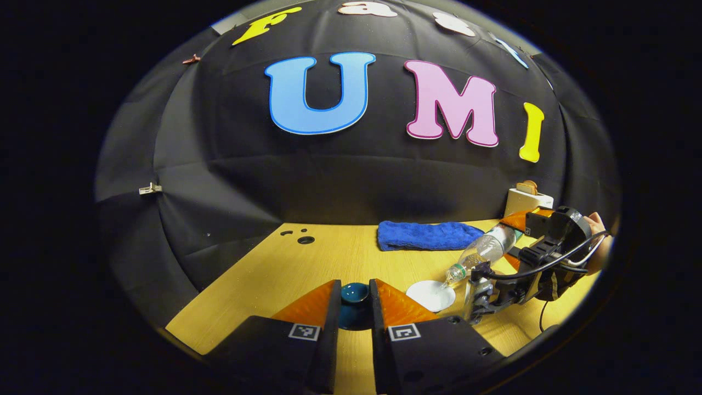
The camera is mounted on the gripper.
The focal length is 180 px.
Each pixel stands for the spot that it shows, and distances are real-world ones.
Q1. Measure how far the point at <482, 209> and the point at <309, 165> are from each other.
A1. Approx. 64.9 cm

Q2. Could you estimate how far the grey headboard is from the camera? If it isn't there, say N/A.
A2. N/A

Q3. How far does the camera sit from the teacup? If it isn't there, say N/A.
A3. Approx. 11.8 cm

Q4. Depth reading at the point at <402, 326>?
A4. Approx. 6.6 cm

